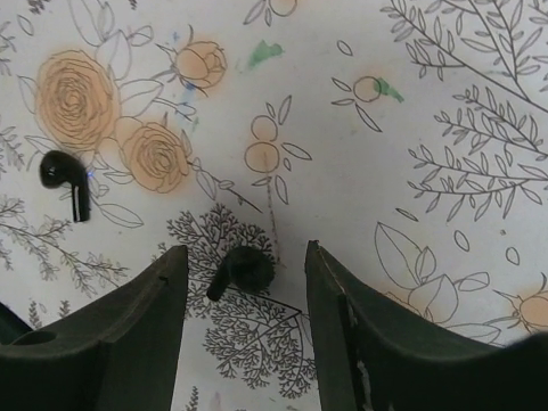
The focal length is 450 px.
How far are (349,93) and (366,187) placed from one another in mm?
31

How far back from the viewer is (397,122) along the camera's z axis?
0.142 metres

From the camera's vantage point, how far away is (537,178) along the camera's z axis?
136 millimetres

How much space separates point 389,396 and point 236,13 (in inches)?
4.99

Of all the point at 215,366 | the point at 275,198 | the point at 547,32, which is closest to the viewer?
the point at 547,32

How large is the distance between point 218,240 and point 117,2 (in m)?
0.095

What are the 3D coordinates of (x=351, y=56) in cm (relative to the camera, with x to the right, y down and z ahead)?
(2.4, -4.7, 14.1)

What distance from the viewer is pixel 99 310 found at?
3.52 inches

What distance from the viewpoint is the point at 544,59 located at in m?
0.127

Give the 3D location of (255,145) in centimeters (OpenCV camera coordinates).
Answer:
(-0.7, -2.1, 15.7)

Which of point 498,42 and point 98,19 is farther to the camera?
point 98,19

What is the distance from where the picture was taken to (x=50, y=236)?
0.637ft

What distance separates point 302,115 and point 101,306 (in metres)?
0.090

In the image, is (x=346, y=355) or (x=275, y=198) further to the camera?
(x=275, y=198)

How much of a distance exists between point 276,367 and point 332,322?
8.5cm

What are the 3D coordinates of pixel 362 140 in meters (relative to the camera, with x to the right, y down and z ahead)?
(0.029, -0.021, 0.147)

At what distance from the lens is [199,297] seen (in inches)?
7.10

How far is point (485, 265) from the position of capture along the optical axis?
14.6cm

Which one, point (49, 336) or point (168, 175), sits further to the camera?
point (168, 175)

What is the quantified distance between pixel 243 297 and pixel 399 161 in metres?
0.078

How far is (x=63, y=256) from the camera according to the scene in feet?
0.641

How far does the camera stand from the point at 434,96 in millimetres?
137

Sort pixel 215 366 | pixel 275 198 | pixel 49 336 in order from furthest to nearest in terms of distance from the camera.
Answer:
pixel 215 366, pixel 275 198, pixel 49 336
